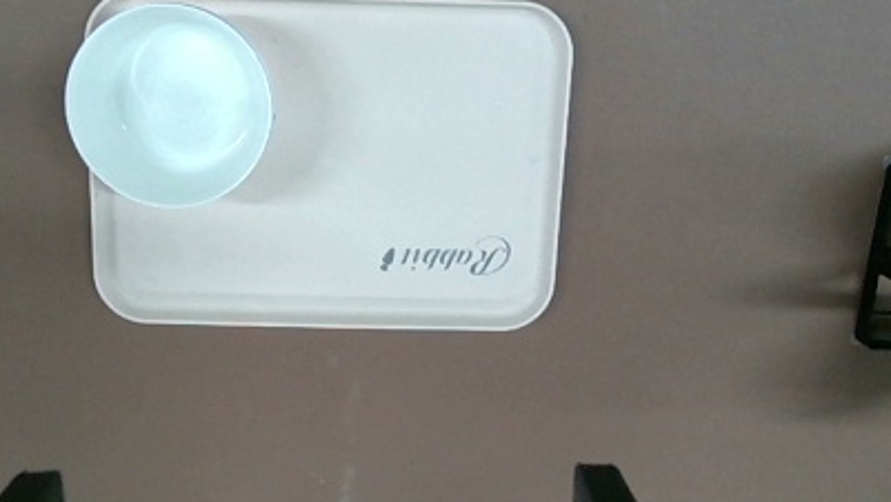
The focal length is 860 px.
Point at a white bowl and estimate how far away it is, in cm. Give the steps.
Location: (165, 87)
Opposite edges: (65, 105), (272, 105)
Span in the image = 272 - 65 = 207 px
Actual span ≈ 11.8 cm
Depth = focal length × actual span / span in the image = 860 × 11.8 / 207 = 49.0 cm
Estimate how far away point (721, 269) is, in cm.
59.0
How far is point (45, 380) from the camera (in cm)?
59.3
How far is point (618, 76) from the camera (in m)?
0.559
